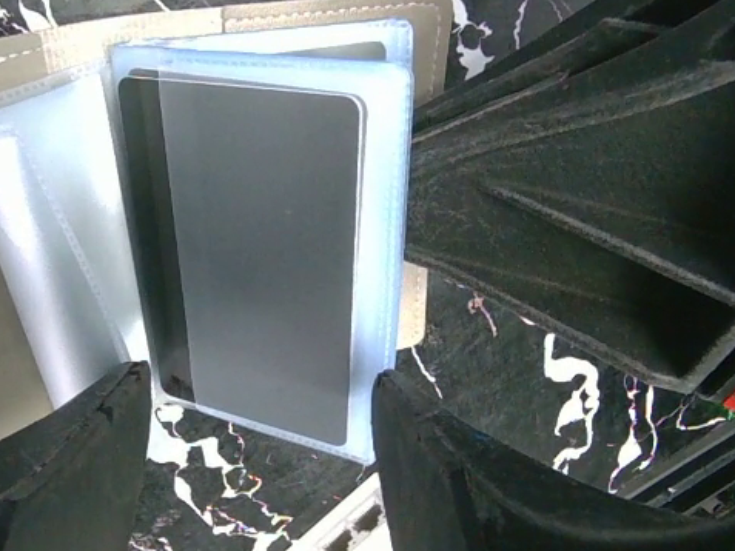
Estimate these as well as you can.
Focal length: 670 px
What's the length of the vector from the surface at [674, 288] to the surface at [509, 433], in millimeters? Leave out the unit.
164
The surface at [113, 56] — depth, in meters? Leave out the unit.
0.136
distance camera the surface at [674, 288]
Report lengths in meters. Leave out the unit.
0.129
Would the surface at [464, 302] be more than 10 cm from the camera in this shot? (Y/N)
Y
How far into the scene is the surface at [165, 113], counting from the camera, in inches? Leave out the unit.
5.3
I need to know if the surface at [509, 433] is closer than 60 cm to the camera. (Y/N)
Y
